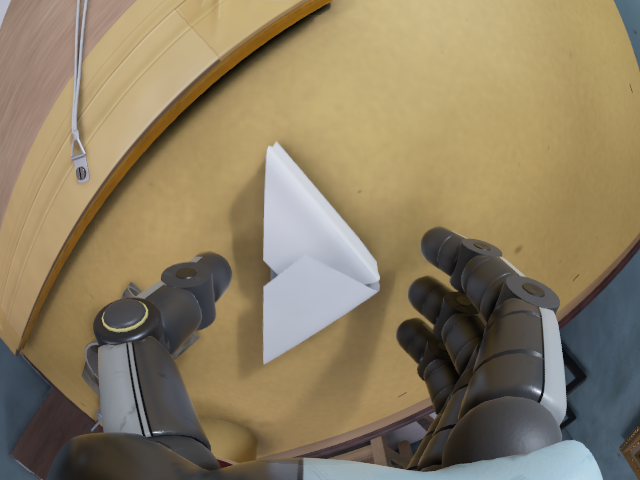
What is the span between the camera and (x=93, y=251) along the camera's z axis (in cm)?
18.2

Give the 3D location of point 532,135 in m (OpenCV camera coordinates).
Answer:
(0.155, -0.076, 0.159)

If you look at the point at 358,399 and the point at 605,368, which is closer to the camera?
the point at 358,399

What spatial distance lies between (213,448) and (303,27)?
364 mm

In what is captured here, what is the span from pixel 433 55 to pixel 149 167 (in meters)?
0.194

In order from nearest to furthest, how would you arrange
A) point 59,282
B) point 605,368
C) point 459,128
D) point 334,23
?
point 334,23 → point 459,128 → point 59,282 → point 605,368

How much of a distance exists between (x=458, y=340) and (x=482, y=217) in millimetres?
109

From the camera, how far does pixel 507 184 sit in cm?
17.3

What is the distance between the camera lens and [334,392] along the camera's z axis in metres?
0.244

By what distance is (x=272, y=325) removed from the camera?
0.559 ft

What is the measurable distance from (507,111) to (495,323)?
0.159 m

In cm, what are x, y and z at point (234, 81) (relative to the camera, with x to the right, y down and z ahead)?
(-5.0, -9.3, 14.5)

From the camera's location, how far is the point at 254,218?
0.178 metres

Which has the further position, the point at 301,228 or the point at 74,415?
the point at 74,415

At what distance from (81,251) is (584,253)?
0.465m

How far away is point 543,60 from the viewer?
0.136 meters

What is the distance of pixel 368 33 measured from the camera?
136 mm

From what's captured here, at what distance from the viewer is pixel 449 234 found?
0.133 m

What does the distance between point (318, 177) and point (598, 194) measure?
264 millimetres

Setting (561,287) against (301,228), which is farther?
(561,287)

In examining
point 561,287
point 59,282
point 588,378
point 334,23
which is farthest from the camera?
point 588,378

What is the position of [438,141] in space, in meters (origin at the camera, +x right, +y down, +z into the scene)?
(0.074, -0.062, 0.162)

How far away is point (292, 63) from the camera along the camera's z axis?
0.468 ft
